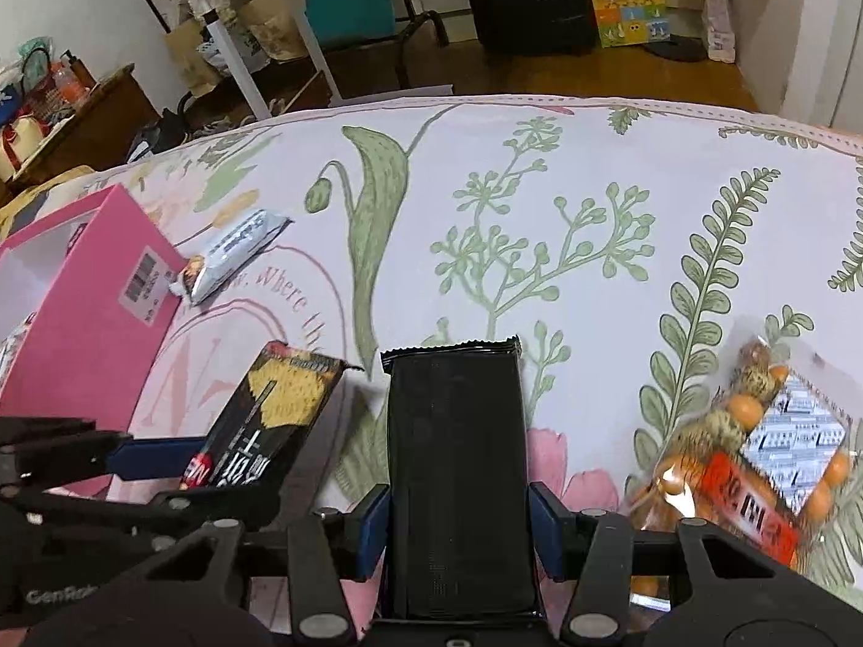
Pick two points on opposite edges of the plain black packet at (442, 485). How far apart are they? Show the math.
Actual span: about 4.3 cm
Edges: (391, 490), (527, 479)
Apparent span = sqrt((527 - 391)^2 + (490 - 479)^2) = 136 px
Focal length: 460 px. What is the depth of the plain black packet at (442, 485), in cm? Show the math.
Distance = focal length * actual span / apparent span = 460 * 4.3 / 136 = 14.5 cm
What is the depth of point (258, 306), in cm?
28.1
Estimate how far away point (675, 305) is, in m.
0.210
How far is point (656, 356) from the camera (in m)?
0.202
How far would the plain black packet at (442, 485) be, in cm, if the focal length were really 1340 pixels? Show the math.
Distance = focal length * actual span / apparent span = 1340 * 4.3 / 136 = 42.4 cm
